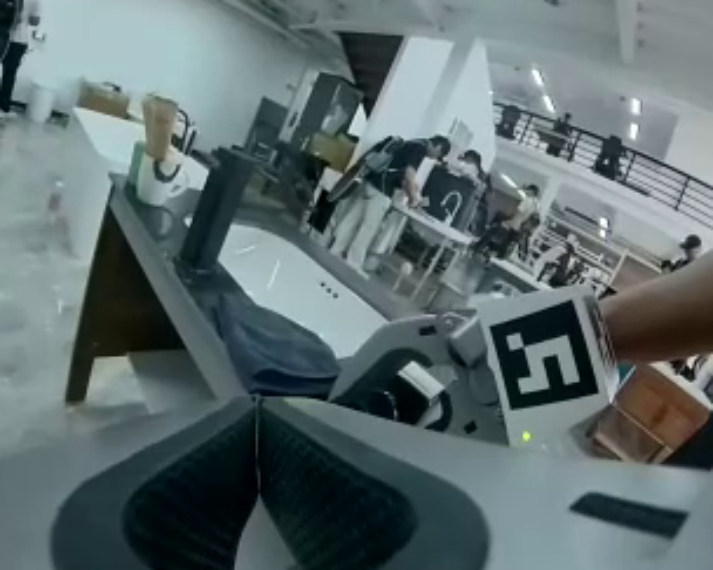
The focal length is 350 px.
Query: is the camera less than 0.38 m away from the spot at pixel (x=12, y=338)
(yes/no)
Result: No.
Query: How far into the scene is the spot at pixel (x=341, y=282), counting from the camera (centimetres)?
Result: 78 cm.
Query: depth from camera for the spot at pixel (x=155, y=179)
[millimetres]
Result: 557 mm.
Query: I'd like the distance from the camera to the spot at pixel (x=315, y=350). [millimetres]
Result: 431 mm.
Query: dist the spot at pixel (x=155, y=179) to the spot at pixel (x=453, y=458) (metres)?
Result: 0.66 m.
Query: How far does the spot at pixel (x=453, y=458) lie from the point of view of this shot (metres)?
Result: 0.08 m.
